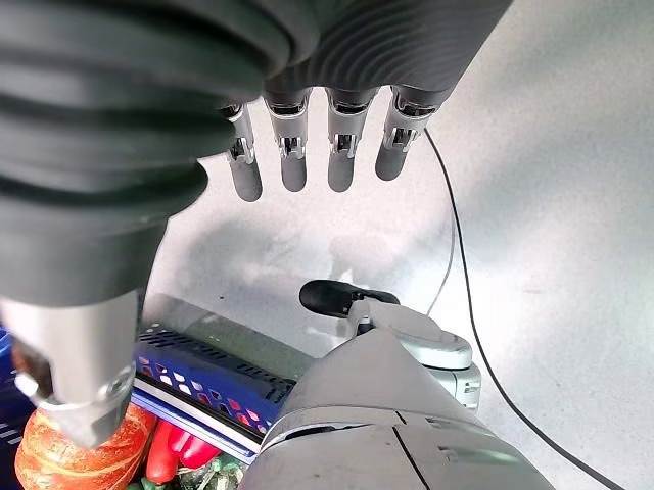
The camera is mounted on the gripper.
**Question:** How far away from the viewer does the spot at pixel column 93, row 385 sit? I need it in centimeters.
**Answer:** Approx. 6.7cm.

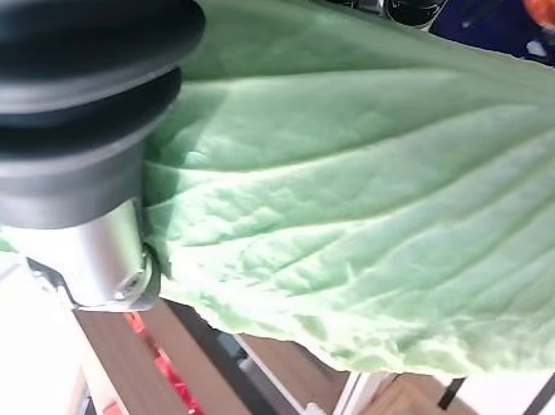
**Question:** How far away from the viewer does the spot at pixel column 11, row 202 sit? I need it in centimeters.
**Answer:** Approx. 6.7cm.

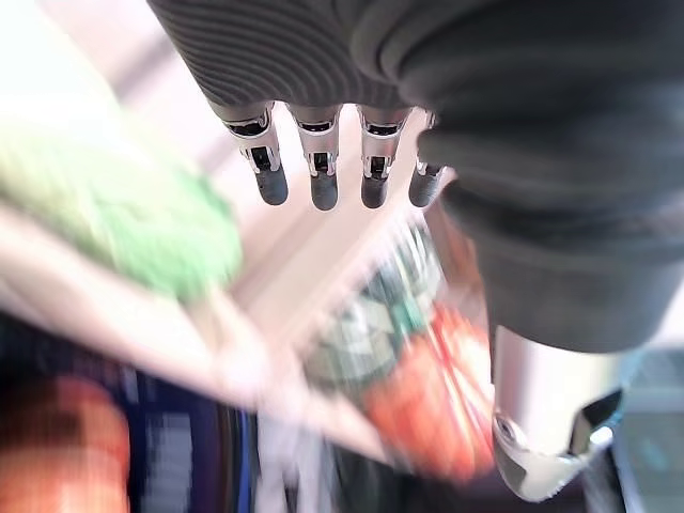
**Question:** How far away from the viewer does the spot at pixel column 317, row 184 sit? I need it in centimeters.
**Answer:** Approx. 16.3cm.

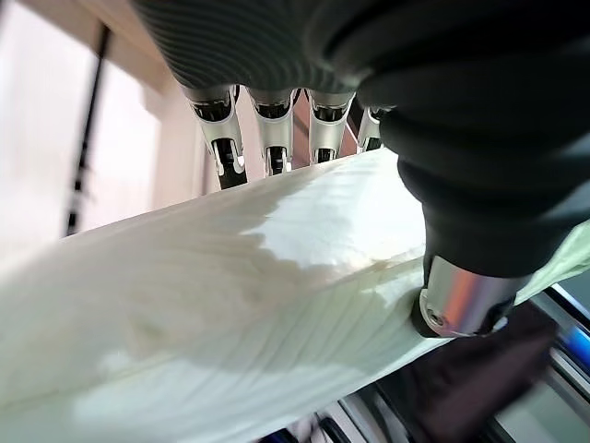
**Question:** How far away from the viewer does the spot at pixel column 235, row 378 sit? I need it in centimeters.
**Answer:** Approx. 10.2cm.

